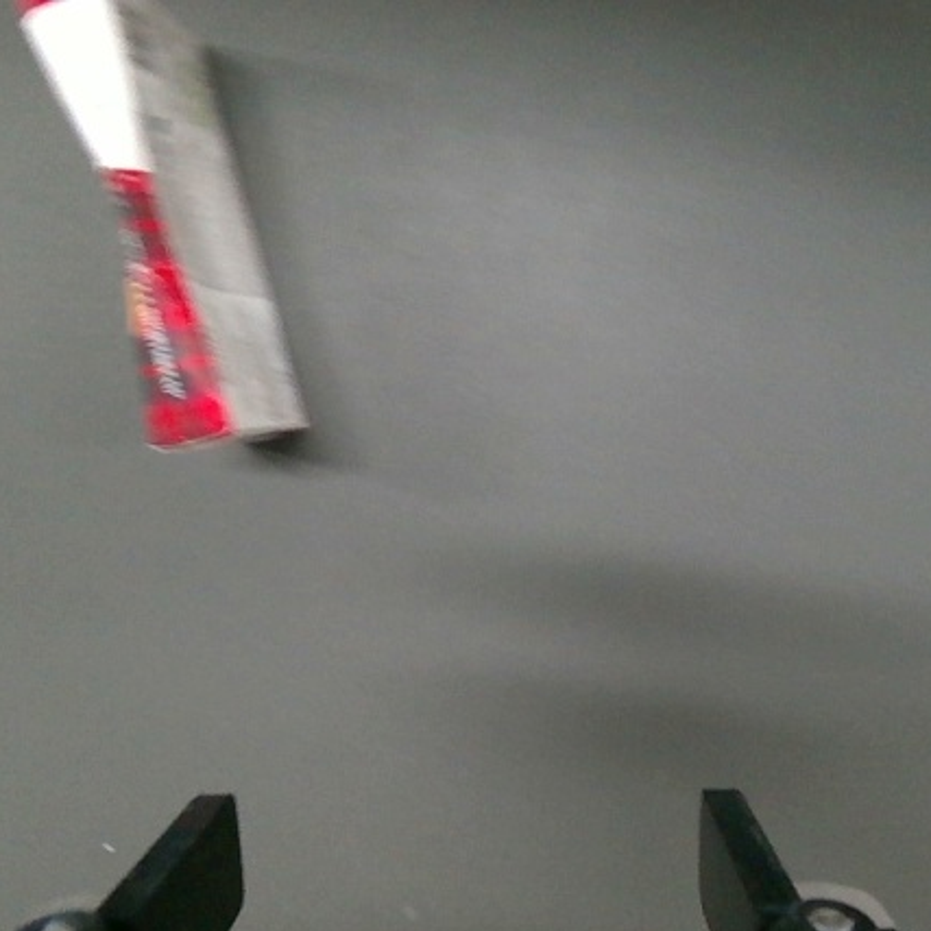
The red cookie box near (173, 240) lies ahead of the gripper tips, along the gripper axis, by 0.249 metres.
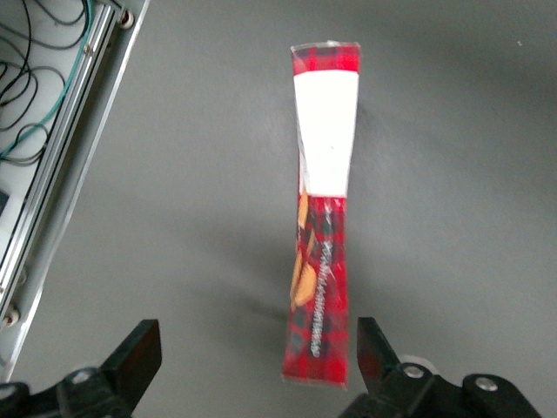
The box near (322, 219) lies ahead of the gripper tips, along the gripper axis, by 0.047 metres.
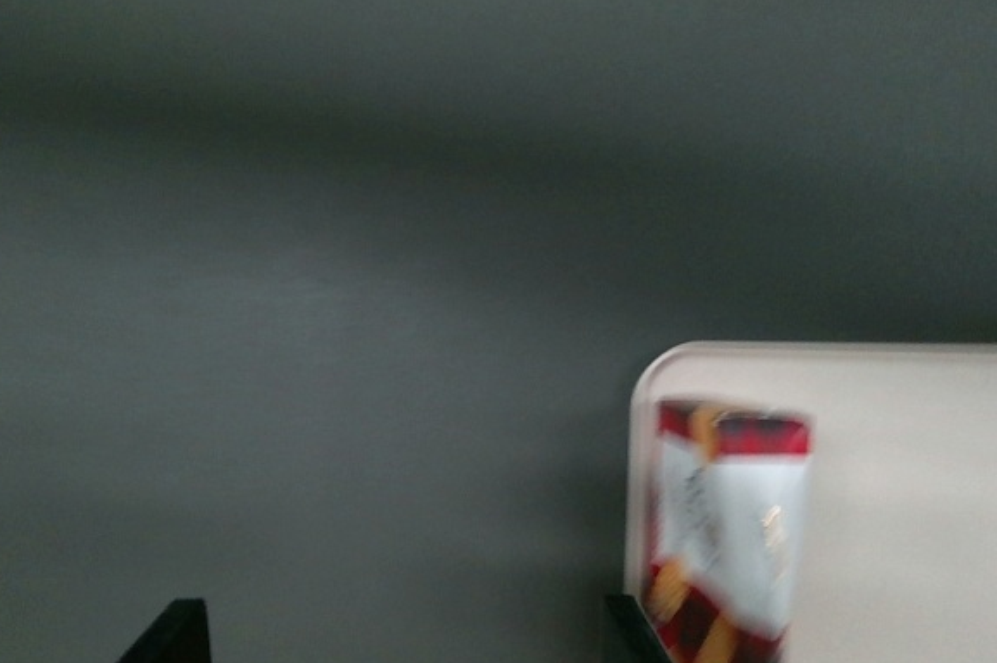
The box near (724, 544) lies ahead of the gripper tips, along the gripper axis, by 0.140 metres.
